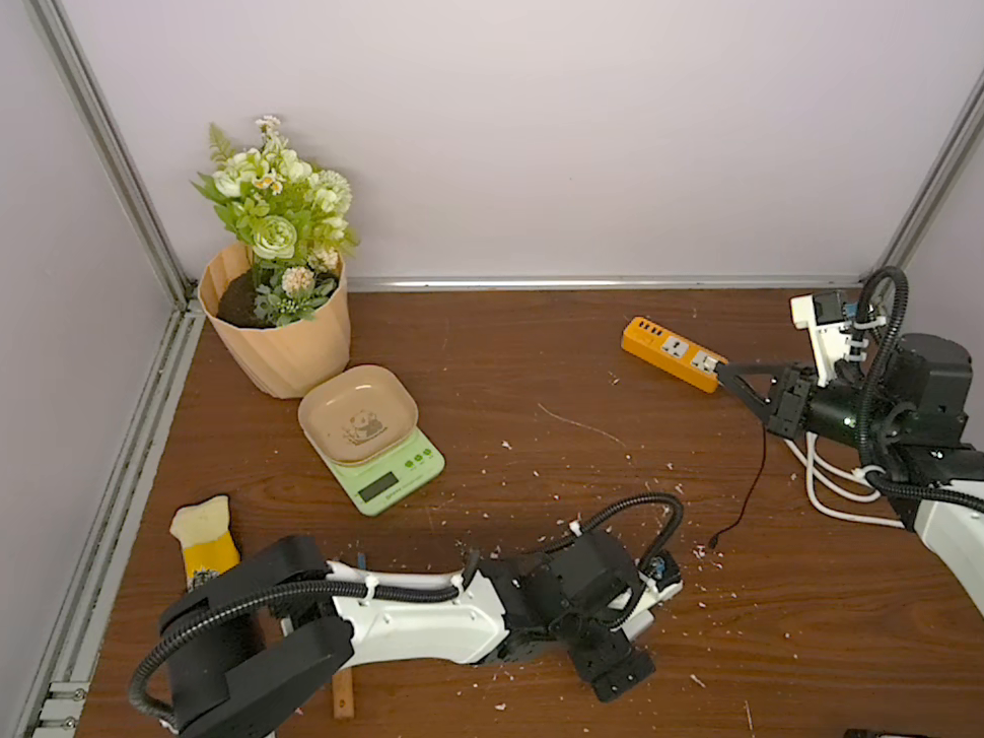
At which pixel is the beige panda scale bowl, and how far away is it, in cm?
(358, 412), 102.8 cm
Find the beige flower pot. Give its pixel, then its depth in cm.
(311, 356), 99.2 cm
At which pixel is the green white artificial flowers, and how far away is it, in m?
(292, 217), 0.940 m
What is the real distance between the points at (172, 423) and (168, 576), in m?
0.240
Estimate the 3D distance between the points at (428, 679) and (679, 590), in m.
0.305
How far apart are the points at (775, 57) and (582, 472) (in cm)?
60.5
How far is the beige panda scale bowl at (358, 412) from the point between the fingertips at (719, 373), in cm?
49.4
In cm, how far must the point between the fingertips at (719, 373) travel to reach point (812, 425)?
11.1
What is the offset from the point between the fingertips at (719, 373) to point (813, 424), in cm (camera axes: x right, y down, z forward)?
6.8, 4.8, -7.4
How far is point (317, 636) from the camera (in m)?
0.455
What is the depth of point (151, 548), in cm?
95.2
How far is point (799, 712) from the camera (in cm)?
82.4
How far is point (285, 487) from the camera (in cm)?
99.8
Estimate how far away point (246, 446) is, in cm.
105.6
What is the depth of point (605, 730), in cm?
80.3
